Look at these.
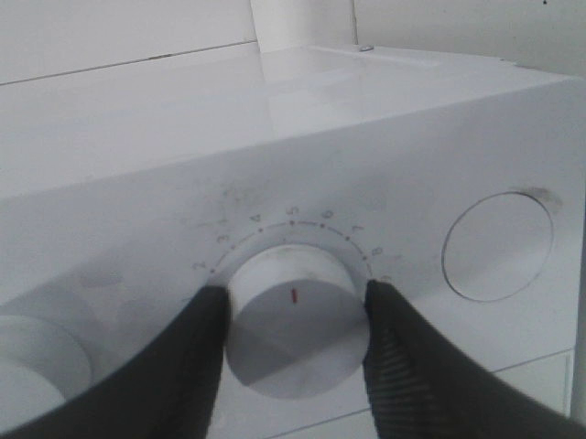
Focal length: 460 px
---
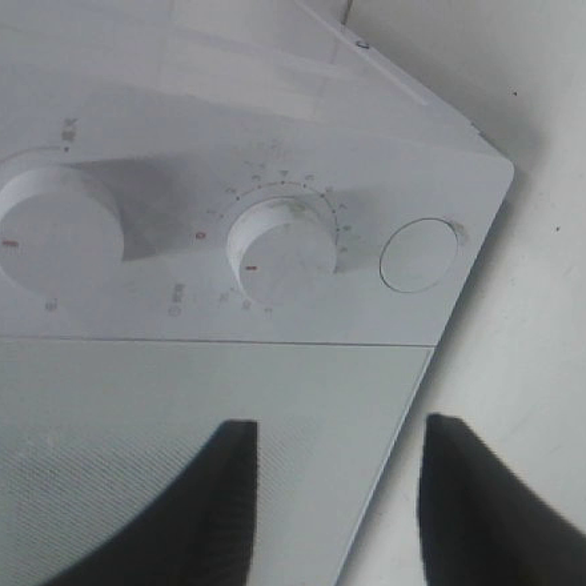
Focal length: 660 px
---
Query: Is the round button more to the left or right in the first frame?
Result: right
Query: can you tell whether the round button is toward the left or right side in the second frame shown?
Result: right
